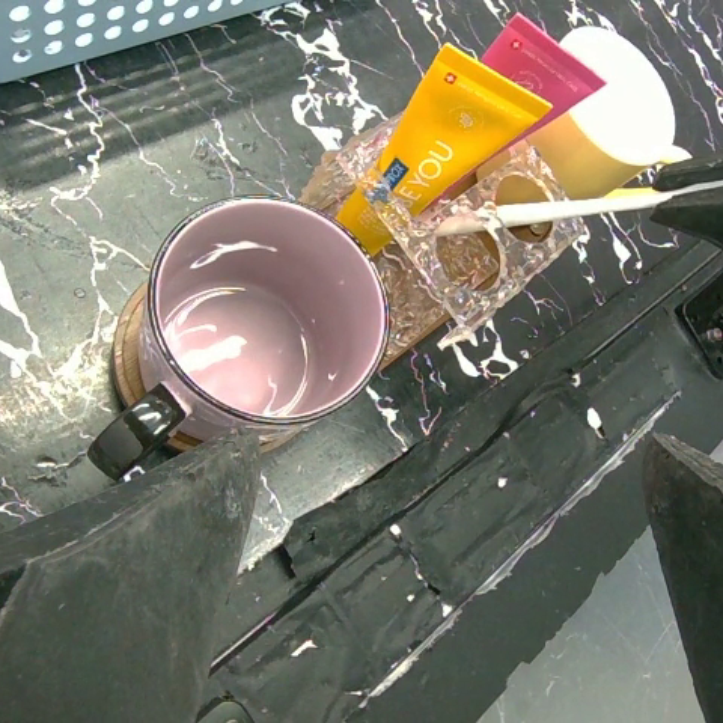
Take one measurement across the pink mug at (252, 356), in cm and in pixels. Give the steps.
Physical span ≈ 7.8 cm
Endpoints: (144, 319), (358, 392)
Span in pixels = √((358 - 144)² + (392 - 319)²) = 226 px
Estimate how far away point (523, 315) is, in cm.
44.6
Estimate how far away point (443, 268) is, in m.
0.290
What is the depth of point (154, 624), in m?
0.098
